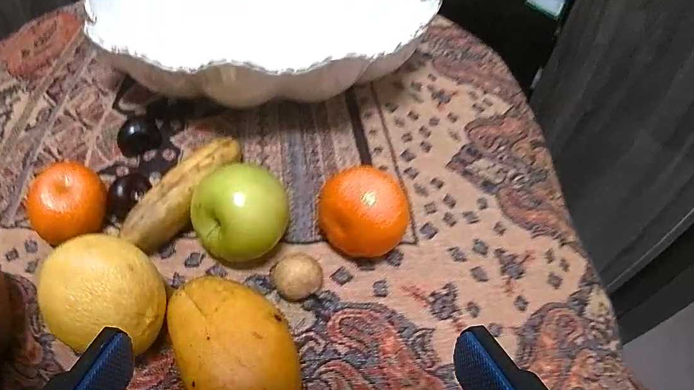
- Which way should the mango slide to reach the nearer side edge of the photo, right or left?
- left
- If you spun the picture half a turn, which of the small tan round fruit at (296, 275) or the green apple would sit higher in the frame?
- the small tan round fruit
